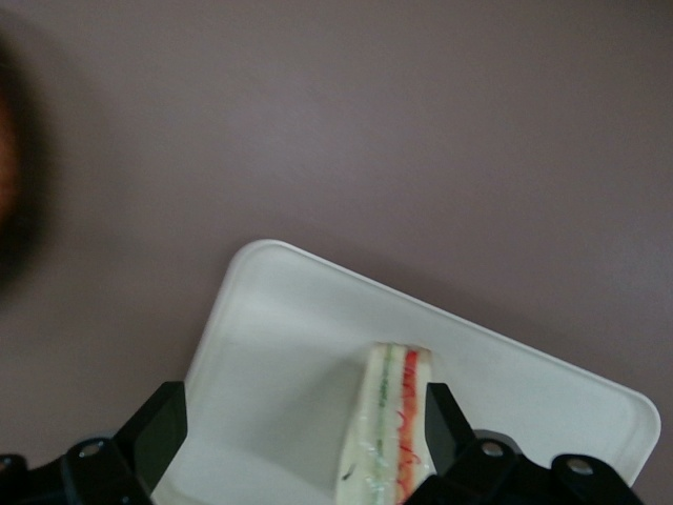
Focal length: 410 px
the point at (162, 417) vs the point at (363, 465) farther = The point at (363, 465)
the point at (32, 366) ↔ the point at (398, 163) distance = 35.4 cm
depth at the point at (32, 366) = 34.9 cm
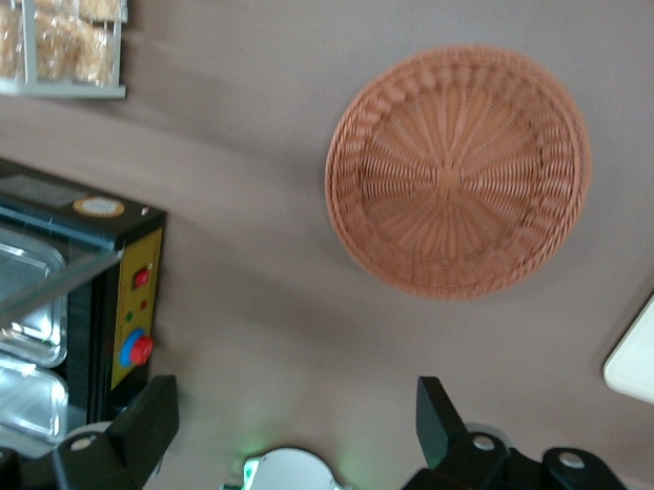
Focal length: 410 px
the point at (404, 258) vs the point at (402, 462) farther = The point at (402, 462)
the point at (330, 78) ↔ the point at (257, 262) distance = 27.5 cm
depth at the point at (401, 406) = 65.0 cm
